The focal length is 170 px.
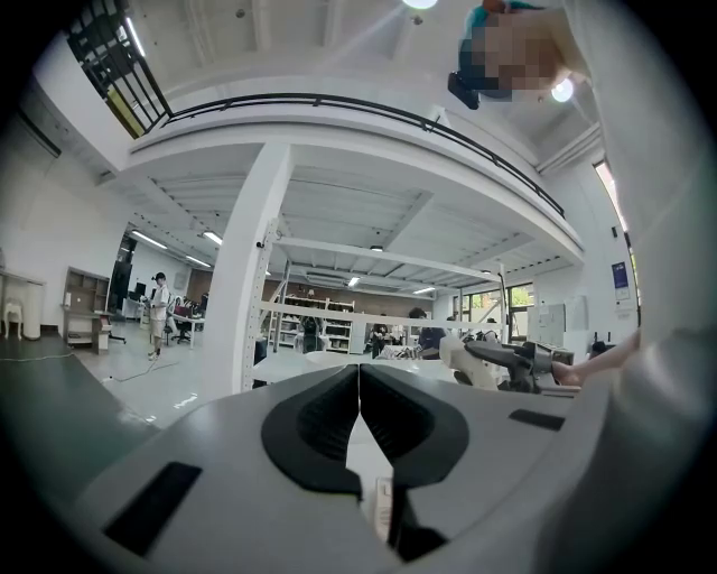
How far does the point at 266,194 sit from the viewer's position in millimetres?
928

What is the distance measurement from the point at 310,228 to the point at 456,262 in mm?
3425

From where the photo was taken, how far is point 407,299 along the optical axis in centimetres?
552.5

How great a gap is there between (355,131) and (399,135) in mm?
370

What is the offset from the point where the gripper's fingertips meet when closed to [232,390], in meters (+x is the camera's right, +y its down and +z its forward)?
(-0.705, 0.546, 0.618)

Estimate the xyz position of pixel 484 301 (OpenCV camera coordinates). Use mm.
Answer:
(4160, 551, 4734)

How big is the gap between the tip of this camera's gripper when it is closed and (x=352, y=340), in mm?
5779

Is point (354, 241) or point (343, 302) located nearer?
point (354, 241)

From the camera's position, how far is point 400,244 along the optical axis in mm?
3224

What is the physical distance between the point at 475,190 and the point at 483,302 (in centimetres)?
485.5

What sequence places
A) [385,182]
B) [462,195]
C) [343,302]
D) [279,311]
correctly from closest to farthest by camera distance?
1. [279,311]
2. [462,195]
3. [385,182]
4. [343,302]

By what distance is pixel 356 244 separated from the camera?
3.38m

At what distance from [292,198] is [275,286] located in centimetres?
392.4

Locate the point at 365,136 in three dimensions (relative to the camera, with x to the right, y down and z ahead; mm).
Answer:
(75, -1240, 1148)

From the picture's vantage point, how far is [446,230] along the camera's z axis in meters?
2.51

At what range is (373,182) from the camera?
1739 mm

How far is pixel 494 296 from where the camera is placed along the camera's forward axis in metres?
4.44

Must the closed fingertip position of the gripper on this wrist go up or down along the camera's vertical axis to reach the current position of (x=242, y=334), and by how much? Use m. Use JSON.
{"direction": "down", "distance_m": 0.241}

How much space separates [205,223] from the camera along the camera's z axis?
8.785 feet

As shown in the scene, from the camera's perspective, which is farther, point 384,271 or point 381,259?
point 384,271

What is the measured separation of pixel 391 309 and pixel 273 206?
4971mm

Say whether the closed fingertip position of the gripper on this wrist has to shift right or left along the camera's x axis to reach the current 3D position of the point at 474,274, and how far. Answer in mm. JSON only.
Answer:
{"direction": "right", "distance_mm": 954}

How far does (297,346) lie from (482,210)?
460.0cm

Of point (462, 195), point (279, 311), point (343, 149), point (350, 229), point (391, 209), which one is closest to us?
point (279, 311)

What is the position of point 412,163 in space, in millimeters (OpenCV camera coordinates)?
(457, -990, 1171)

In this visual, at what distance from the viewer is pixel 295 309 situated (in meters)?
0.95

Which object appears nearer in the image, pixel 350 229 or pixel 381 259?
pixel 381 259
